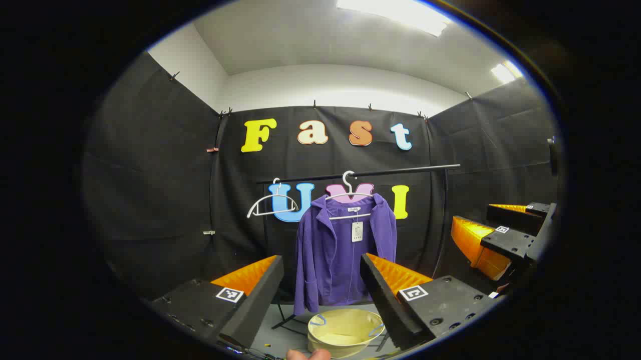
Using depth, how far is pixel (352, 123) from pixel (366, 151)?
295 mm.
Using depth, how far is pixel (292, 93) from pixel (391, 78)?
1438 mm.
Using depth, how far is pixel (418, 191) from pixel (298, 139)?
1070 mm.
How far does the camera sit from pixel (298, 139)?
1198 mm.
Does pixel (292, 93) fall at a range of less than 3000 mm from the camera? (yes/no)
Yes.
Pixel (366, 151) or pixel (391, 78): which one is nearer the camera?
Pixel (366, 151).
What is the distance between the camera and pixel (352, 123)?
1227 mm.
